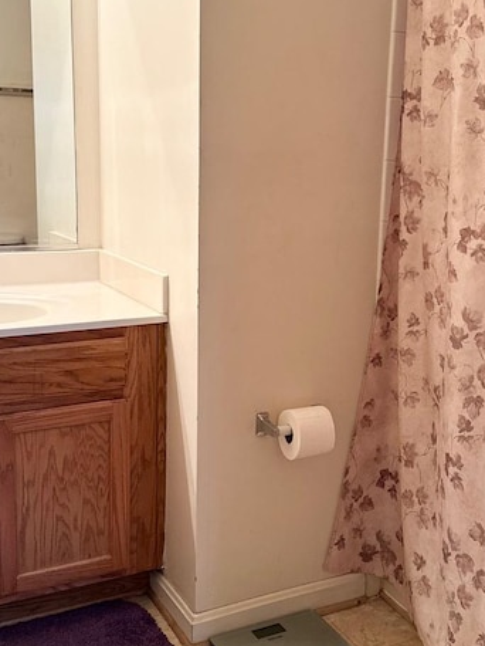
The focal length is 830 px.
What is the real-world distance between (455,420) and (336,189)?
62 centimetres

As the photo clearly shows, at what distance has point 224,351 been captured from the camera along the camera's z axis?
6.52ft

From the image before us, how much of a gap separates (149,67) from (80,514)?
3.74 ft

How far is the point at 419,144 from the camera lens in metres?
1.96

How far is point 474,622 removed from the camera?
74.5 inches

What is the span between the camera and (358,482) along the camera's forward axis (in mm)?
2218

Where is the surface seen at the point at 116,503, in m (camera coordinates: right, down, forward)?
(-0.32, 0.46, 2.19)

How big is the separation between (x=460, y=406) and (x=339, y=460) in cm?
47

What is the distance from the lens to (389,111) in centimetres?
203

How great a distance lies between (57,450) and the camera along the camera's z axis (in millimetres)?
2092

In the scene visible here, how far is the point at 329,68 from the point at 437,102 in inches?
10.6

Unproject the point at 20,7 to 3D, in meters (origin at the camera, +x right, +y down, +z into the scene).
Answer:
(-0.62, -0.89, 2.33)

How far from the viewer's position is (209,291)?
1.94 meters

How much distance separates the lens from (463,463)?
186cm

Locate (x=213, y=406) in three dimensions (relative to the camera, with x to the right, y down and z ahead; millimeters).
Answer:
(-68, 199, 2008)

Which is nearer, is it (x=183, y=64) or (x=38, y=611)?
(x=183, y=64)

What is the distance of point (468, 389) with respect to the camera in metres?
1.82

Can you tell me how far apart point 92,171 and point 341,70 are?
0.88m

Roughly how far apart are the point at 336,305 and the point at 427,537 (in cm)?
60
